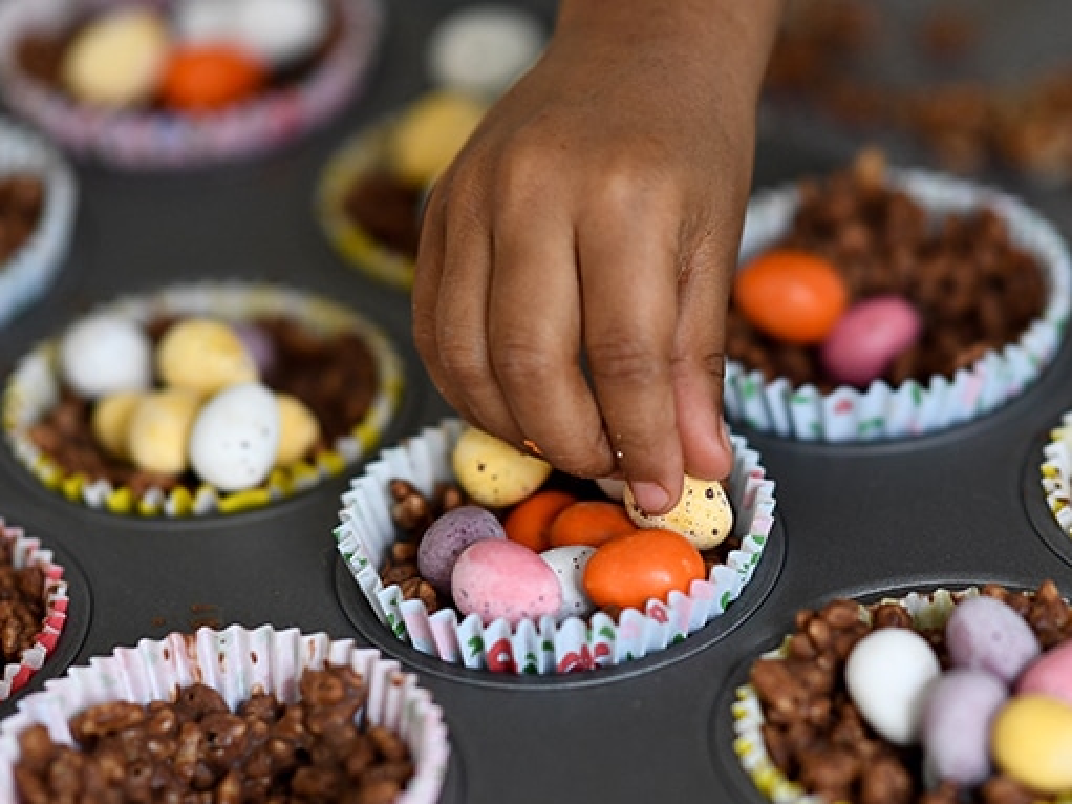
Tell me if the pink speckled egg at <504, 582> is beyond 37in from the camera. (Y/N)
N
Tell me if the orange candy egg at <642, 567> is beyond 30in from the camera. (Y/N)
N
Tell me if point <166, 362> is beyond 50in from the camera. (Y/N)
N
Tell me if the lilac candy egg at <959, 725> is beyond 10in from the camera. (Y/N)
Y
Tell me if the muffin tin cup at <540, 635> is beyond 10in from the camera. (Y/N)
Y
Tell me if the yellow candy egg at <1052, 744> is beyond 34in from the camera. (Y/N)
N
